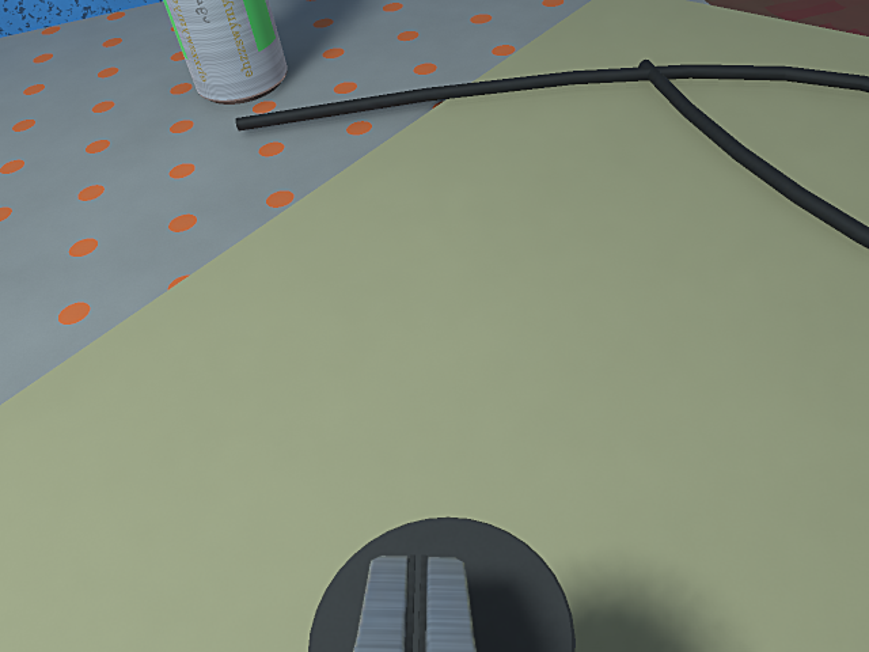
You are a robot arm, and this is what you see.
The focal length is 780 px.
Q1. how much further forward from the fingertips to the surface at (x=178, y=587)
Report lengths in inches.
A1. 3.1 in

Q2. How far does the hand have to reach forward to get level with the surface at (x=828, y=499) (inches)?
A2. 3.2 in

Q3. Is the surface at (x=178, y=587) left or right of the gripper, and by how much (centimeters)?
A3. Left 7.1 cm

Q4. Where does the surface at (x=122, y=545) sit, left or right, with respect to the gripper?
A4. Left

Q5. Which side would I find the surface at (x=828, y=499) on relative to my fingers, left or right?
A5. Right

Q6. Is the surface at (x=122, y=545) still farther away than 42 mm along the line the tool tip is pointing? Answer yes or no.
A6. Yes

